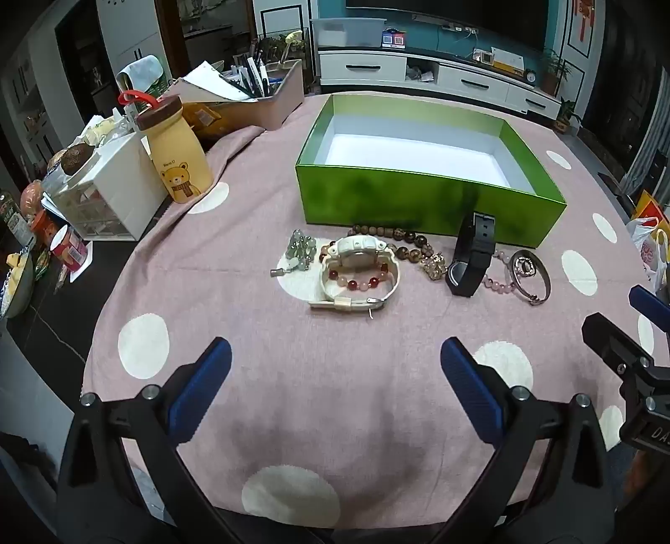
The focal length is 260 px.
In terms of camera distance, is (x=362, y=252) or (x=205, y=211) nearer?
(x=362, y=252)

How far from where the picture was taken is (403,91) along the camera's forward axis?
153.0 centimetres

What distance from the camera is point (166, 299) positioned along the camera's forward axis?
22.1 centimetres

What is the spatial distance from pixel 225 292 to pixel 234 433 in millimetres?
127

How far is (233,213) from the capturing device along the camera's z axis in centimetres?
28.4

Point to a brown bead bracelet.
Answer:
(406, 239)

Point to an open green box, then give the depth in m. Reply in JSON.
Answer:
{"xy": [419, 205], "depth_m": 0.224}

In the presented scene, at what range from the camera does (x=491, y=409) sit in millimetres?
61

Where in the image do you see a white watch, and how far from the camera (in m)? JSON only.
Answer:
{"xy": [360, 268], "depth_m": 0.228}

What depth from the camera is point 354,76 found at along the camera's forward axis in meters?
1.454

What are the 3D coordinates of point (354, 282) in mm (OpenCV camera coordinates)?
(17, 15, 221)

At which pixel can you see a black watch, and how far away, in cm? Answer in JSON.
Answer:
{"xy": [471, 260], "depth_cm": 18.1}

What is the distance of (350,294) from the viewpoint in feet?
0.721

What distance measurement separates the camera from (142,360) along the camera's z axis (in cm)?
18.3

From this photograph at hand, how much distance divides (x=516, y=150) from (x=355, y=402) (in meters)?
0.369

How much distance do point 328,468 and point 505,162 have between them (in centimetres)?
43.3

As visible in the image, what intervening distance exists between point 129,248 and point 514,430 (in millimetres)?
400

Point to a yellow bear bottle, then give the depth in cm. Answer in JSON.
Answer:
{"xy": [176, 155], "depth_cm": 25.4}

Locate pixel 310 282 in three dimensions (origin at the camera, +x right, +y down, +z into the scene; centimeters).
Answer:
(-2.2, 1.6, 22.8)

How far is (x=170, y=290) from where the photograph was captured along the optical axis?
227mm

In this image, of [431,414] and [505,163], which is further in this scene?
[505,163]

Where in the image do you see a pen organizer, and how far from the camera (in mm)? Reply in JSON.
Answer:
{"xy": [268, 92], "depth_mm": 377}

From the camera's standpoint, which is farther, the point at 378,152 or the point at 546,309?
the point at 378,152
